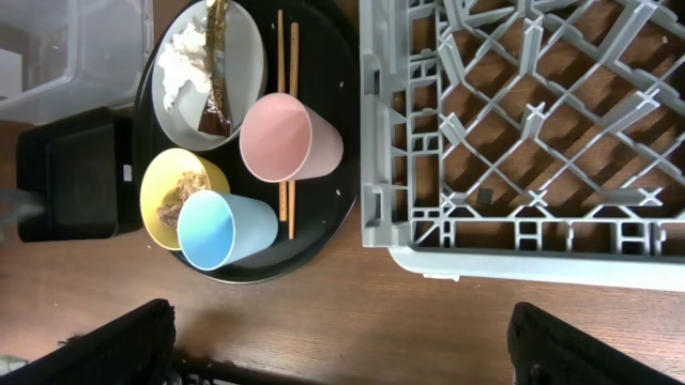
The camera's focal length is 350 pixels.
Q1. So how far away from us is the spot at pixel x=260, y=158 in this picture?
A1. about 322 millimetres

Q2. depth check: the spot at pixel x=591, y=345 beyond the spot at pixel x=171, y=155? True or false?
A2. false

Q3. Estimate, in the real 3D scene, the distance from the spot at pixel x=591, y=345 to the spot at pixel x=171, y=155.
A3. about 440 millimetres

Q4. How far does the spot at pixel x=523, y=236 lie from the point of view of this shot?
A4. about 278 millimetres

